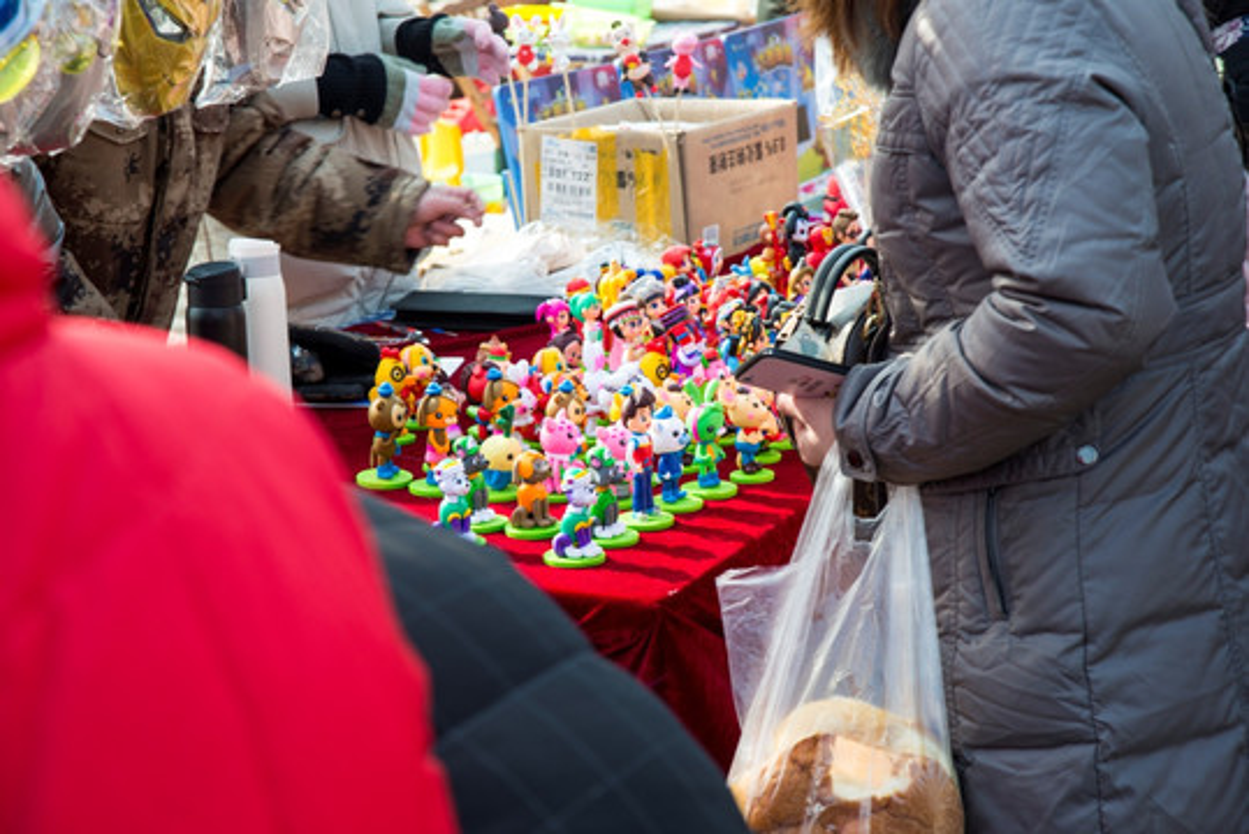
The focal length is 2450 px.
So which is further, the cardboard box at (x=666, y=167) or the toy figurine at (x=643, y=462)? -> The cardboard box
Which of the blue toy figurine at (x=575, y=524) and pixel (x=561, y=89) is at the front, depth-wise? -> The blue toy figurine at (x=575, y=524)
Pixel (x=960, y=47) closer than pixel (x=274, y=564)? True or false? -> False
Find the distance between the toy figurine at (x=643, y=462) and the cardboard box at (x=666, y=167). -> 100 centimeters
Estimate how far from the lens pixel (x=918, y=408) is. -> 194 centimeters
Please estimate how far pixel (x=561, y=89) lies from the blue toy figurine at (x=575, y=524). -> 158 centimeters
